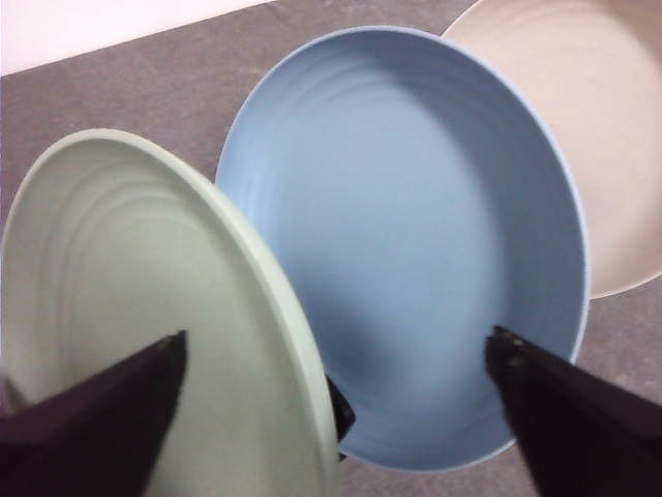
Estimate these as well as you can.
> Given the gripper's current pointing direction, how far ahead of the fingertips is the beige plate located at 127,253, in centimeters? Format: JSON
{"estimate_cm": 6.4}
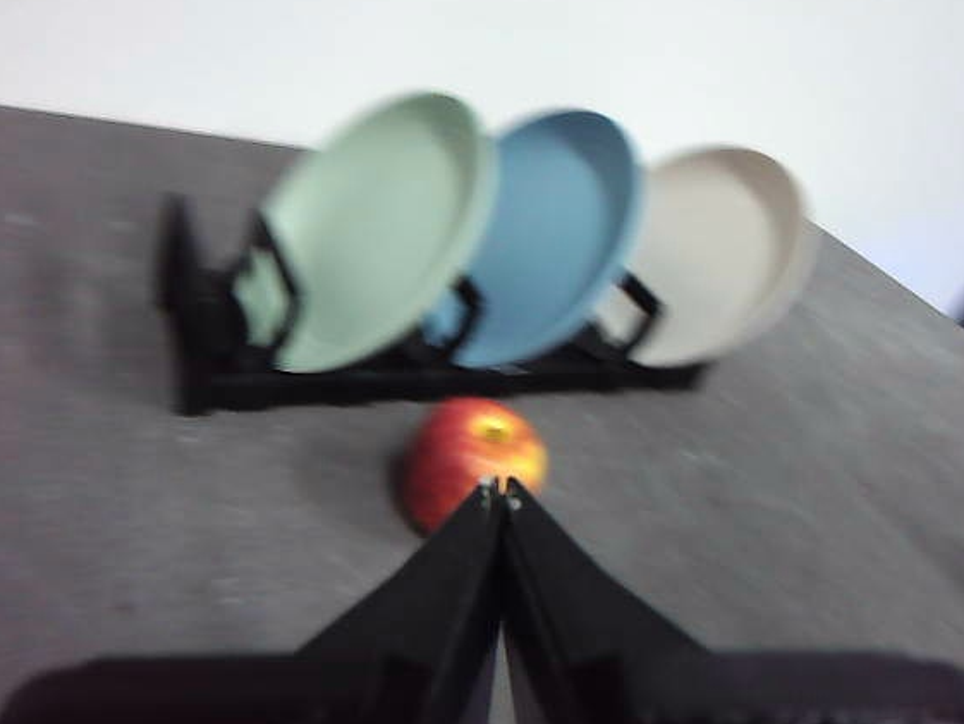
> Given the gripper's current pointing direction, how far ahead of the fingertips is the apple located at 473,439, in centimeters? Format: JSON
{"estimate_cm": 24.6}
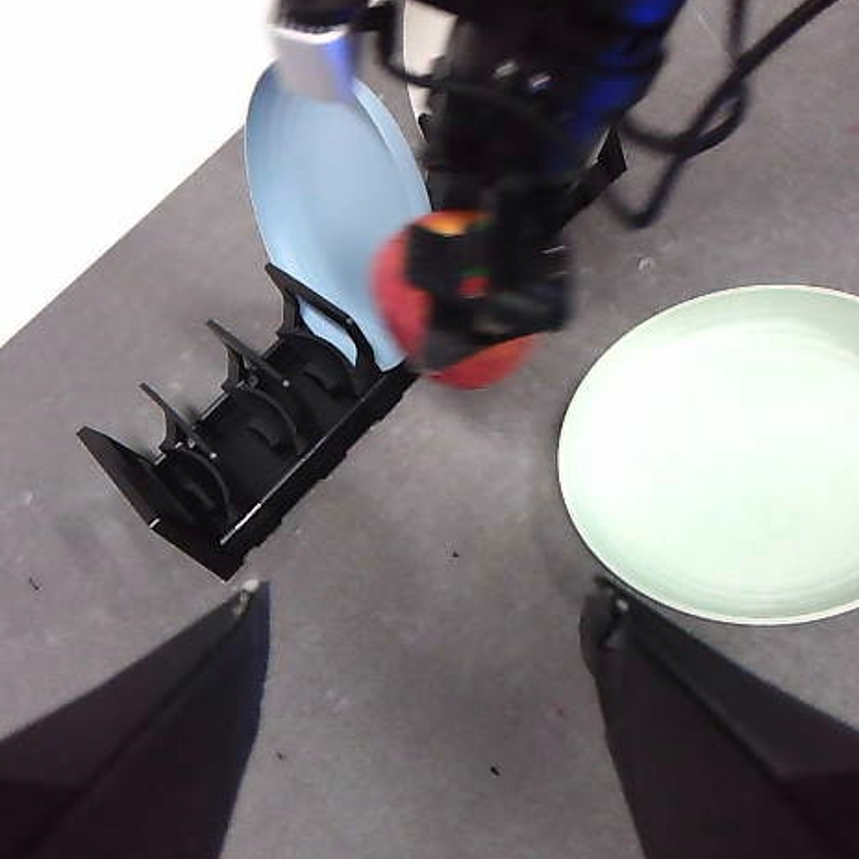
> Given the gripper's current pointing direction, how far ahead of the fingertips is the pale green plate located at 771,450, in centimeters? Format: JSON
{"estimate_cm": 30.3}
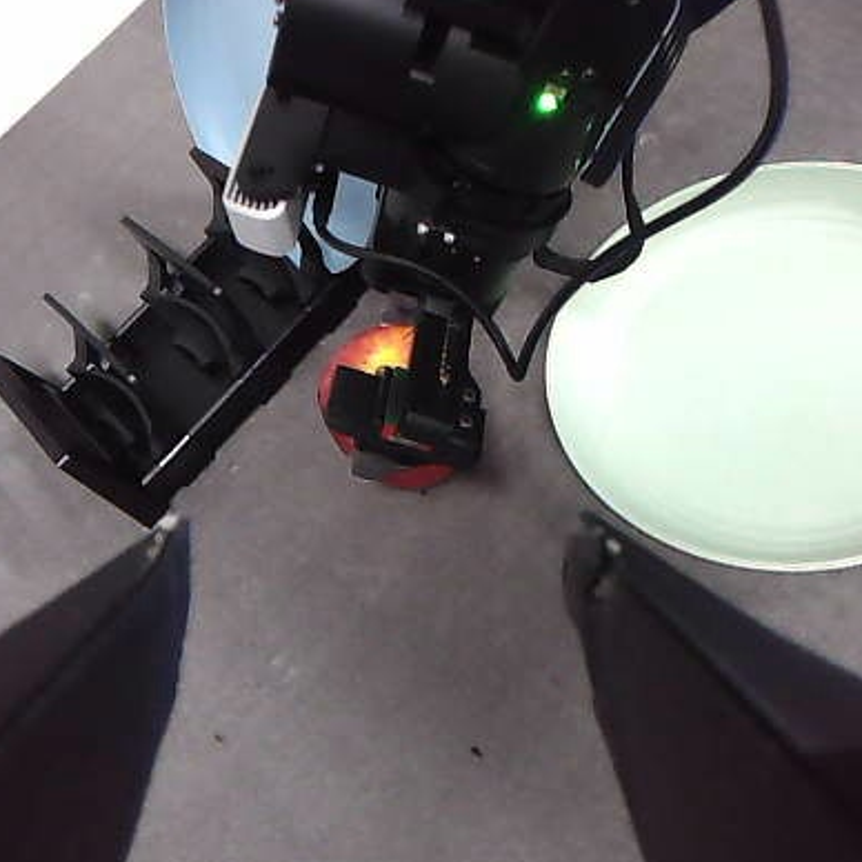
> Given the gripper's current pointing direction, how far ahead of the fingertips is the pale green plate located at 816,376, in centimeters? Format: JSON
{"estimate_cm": 29.3}
